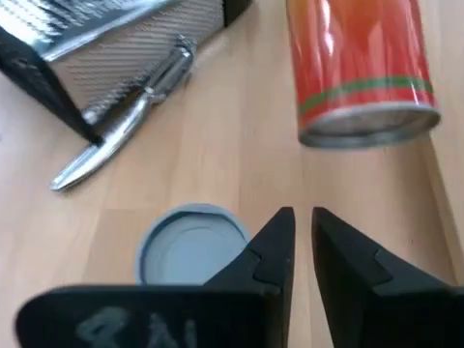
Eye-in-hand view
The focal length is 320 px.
Given the gripper's current pointing direction, how far ahead of the fingertips is the metal grater at (79, 49)? No need to be exact.
5 inches

Before grasping the metal grater at (79, 49), what lateral and vertical alignment move is needed? No need to be exact.
5 inches left, then 2 inches up

